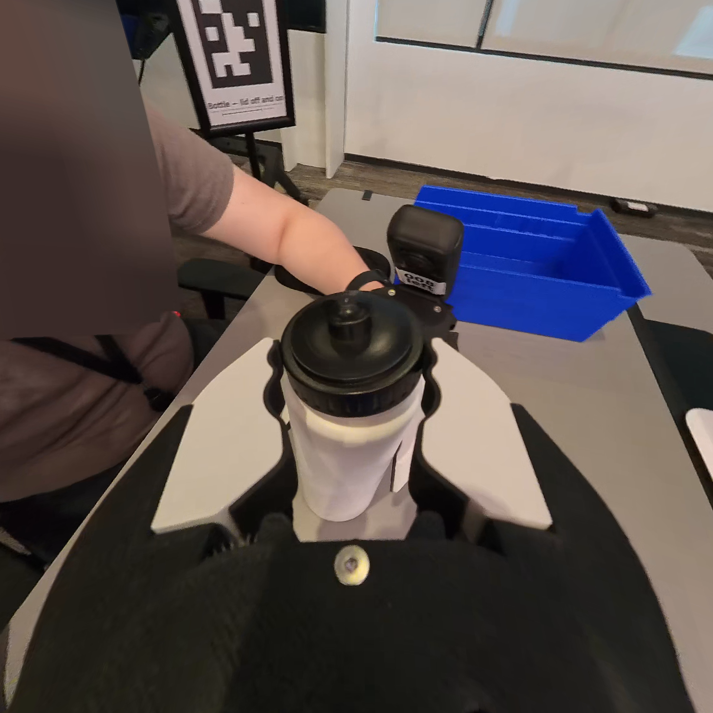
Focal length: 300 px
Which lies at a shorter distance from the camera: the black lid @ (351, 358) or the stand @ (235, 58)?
The black lid
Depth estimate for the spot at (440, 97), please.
About 220 centimeters
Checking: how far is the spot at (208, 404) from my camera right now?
About 9 centimeters
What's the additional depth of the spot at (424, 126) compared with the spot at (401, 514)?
About 207 centimeters
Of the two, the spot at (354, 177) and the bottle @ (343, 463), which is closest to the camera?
The bottle @ (343, 463)
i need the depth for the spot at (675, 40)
About 180 centimeters
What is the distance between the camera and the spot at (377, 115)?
About 237 centimeters
